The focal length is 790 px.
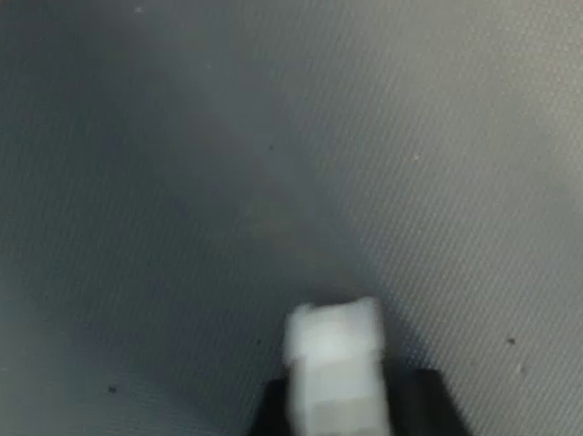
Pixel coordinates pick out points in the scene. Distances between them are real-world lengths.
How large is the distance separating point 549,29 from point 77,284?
0.245 ft

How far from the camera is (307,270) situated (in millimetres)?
115

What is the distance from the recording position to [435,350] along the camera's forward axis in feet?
0.39

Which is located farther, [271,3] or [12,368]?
[12,368]

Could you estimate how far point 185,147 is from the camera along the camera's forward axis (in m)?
0.11

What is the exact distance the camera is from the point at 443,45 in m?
0.10

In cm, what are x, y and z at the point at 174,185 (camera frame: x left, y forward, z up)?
(1.6, 11.2, 0.5)

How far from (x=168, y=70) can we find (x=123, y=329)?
0.130ft

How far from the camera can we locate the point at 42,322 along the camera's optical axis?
0.396 ft

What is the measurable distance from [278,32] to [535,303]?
0.173ft

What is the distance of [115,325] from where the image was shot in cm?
12.0

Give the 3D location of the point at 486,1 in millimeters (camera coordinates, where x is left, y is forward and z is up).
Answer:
(-25, 100, 27)

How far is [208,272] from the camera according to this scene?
116 mm

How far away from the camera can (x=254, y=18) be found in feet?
0.34

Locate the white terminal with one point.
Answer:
[339, 415]

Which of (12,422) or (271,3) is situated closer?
(271,3)

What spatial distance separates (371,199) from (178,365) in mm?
39
